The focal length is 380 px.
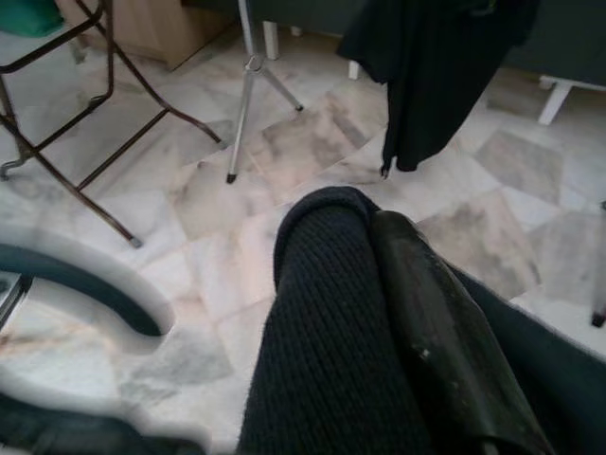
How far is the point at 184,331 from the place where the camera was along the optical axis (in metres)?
0.922

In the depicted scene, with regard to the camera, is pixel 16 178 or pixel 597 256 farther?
pixel 16 178

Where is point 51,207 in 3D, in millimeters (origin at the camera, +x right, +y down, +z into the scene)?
(-784, -56, 1167)

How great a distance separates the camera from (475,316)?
0.063 m

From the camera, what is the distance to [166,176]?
122.4cm

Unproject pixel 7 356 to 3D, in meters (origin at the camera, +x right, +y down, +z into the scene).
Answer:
(-0.711, 0.314, 0.903)

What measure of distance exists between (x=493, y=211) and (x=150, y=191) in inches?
40.89

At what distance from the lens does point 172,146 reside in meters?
1.309

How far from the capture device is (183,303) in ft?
3.149

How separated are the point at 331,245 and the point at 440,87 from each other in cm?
87.7

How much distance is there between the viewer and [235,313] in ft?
3.090

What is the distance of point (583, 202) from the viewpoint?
1.115 m

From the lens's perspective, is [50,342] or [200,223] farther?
[200,223]

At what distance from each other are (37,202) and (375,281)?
55.31 inches

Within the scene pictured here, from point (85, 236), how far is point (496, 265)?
114.4cm

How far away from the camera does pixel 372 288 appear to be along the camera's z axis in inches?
2.59

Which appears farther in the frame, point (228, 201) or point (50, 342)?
point (228, 201)

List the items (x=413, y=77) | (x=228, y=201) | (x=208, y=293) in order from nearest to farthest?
(x=413, y=77), (x=208, y=293), (x=228, y=201)

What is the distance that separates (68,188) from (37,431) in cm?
95.2

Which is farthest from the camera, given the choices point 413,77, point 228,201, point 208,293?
point 228,201

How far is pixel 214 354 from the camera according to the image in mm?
887

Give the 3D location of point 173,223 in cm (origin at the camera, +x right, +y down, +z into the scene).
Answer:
(-38.3, -0.5, 110.9)

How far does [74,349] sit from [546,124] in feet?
5.270
